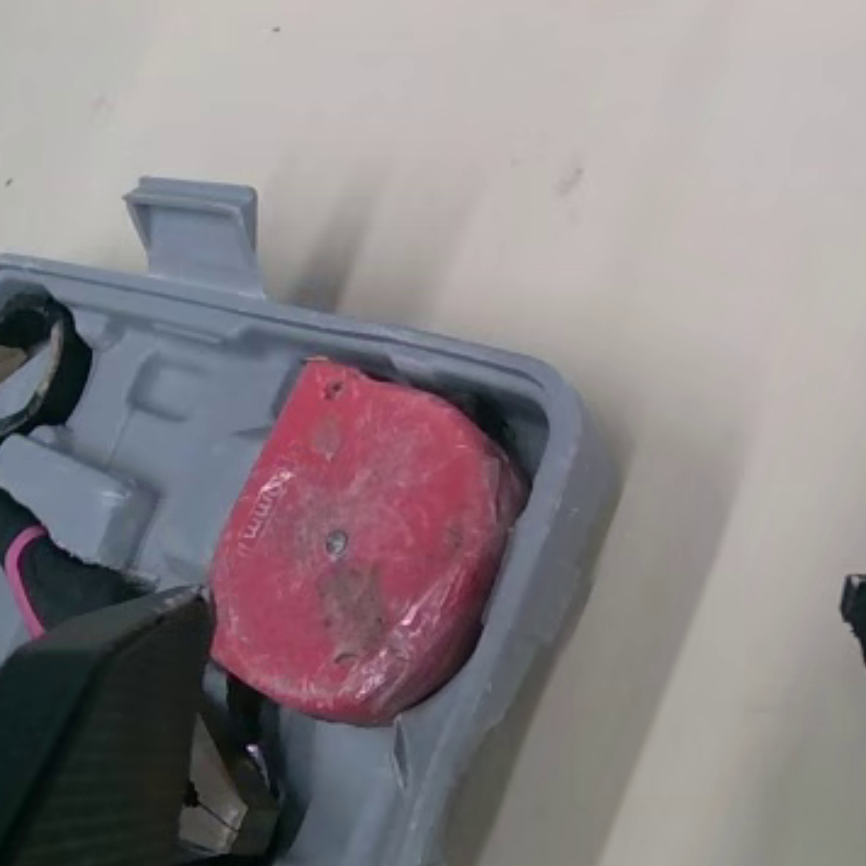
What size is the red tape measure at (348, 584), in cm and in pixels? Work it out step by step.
True size ≈ 5.8 cm
Edge pixels: (304, 714), (417, 388)
Size in the image = √((417 - 304)² + (714 - 388)²) = 345 px
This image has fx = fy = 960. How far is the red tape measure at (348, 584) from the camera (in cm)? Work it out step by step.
Distance from the camera = focal length × true size / size in the image = 960 × 5.8 / 345 = 16.1 cm
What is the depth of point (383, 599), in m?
0.155
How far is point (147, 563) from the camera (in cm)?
20.8
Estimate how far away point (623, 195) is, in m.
0.177
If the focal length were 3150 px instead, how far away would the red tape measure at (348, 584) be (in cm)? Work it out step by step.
Distance from the camera = focal length × true size / size in the image = 3150 × 5.8 / 345 = 53.0 cm
